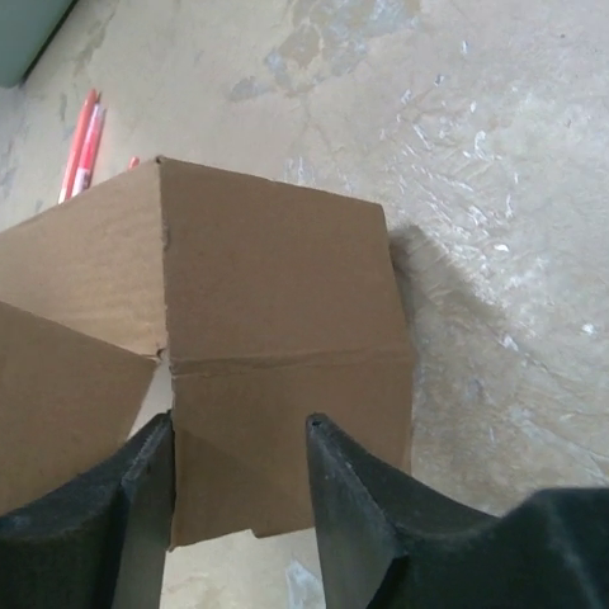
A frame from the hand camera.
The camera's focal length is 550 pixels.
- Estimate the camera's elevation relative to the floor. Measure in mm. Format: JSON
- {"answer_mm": 167}
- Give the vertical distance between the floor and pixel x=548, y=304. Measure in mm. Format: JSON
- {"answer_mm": 0}
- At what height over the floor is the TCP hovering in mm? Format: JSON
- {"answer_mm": 66}
